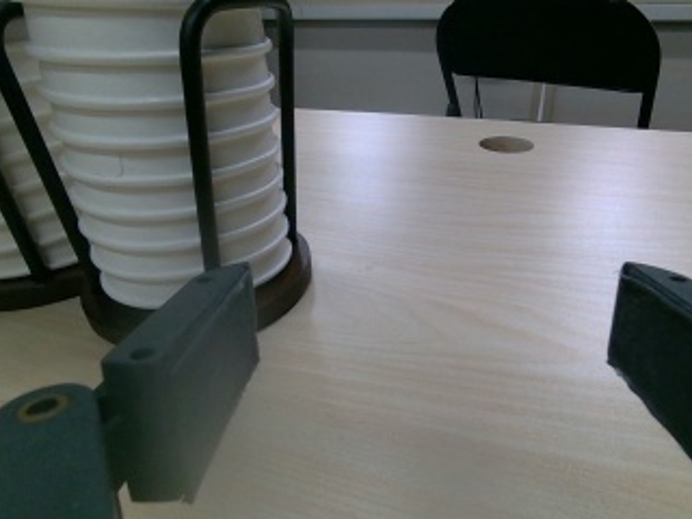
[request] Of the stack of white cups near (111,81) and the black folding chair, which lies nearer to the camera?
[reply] The stack of white cups
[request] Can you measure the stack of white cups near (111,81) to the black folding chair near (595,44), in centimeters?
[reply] 87.0 centimetres
